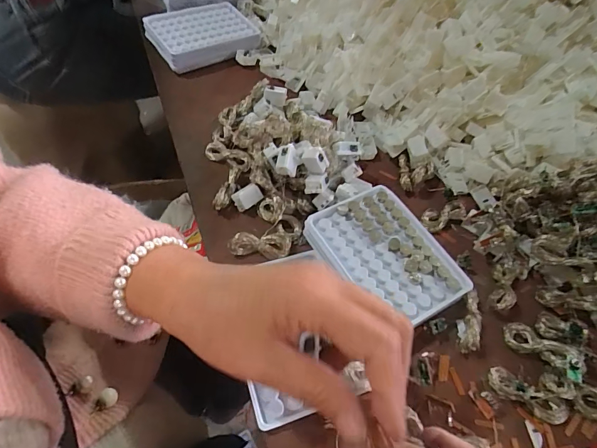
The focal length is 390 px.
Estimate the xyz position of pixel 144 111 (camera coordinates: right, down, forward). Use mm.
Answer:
(-578, -422, 1445)

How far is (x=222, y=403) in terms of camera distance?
2.466 feet

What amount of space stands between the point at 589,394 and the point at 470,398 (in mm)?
96

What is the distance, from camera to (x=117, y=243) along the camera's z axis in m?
0.232

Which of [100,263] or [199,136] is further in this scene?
[199,136]

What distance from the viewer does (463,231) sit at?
1.346 ft

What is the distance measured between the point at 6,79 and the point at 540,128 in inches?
35.95

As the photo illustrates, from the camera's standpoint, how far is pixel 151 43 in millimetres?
523

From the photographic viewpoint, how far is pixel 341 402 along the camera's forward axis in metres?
0.189

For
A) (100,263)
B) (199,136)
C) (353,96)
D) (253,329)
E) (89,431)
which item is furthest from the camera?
(353,96)

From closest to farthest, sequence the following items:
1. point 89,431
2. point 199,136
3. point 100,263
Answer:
point 100,263
point 89,431
point 199,136

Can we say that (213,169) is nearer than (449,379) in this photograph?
No

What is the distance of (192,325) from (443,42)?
0.430m

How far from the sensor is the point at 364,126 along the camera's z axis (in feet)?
1.579

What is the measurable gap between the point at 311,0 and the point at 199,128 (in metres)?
0.282

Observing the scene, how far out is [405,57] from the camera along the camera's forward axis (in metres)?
0.467

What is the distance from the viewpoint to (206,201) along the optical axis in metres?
0.398

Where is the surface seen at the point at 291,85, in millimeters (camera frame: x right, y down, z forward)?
(-9, -187, 518)

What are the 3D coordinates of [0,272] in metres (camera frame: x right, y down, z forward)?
(-0.193, 0.031, 0.249)

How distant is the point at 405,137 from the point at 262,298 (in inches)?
12.91

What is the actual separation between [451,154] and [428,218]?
10.0 cm

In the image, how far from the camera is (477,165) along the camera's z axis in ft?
1.385
